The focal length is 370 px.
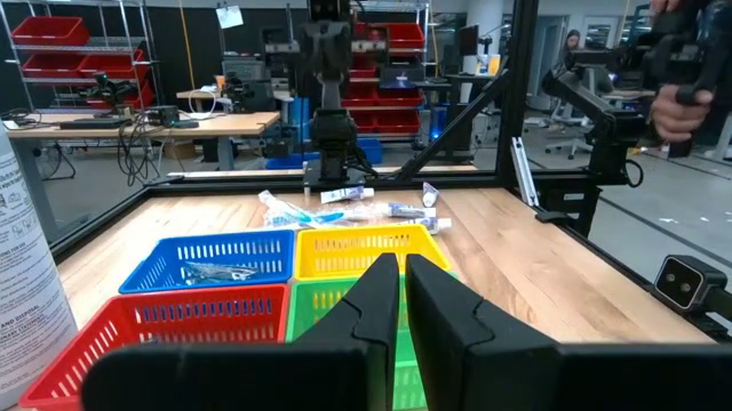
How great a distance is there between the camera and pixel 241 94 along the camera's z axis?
2.52 m

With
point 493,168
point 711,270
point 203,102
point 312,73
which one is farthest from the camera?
point 203,102

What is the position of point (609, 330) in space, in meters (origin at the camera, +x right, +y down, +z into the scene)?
(0.235, 0.118, 0.359)

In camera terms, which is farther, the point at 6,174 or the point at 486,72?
the point at 486,72

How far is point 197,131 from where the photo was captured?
1884 mm

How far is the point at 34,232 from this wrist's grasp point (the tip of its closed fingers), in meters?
0.33

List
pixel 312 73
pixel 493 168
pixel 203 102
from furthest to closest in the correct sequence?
pixel 203 102, pixel 493 168, pixel 312 73

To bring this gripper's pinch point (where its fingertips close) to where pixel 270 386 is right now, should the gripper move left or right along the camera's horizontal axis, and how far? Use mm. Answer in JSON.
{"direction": "left", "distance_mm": 19}

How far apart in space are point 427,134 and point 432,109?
0.41 metres

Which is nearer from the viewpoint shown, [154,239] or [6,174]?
[6,174]

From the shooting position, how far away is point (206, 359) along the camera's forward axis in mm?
35

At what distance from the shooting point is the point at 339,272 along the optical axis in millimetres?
449

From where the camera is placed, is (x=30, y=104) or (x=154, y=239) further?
(x=30, y=104)

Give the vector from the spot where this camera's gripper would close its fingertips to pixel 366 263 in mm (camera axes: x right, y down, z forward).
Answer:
(-13, 46, 342)

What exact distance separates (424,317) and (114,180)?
4.31 metres

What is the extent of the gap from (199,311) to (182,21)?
4.49 m

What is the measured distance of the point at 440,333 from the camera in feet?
0.24

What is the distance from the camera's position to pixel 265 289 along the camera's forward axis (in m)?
0.32

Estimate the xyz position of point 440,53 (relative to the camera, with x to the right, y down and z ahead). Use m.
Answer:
(0.823, -1.801, 4.228)

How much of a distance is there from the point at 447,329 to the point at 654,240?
3155mm

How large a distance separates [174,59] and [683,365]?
4739mm

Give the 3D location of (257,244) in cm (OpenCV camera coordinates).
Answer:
(-13.0, 4.1, 43.3)

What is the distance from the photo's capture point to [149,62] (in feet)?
12.68

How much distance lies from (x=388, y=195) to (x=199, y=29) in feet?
13.58

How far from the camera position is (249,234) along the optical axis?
0.43m

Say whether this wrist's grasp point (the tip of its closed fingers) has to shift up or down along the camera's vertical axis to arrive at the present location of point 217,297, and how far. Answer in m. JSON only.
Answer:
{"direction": "down", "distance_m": 0.057}

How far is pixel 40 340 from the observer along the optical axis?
0.29 meters
